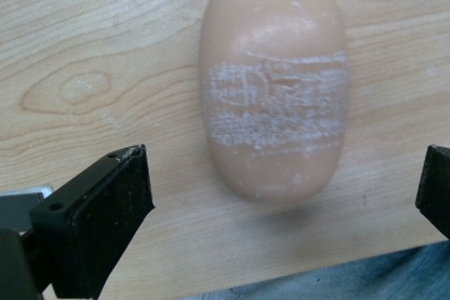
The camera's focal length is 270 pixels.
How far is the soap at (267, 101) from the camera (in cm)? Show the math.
Actual span ≈ 5.4 cm
Edge pixels: (203, 101), (346, 101)
Span in pixels = 346 − 203 = 143 px
Depth = focal length × actual span ÷ span in pixels = 270 × 5.4 ÷ 143 = 10.2 cm
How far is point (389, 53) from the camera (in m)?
0.12
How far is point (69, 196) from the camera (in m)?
0.06
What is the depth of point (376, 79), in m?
0.12
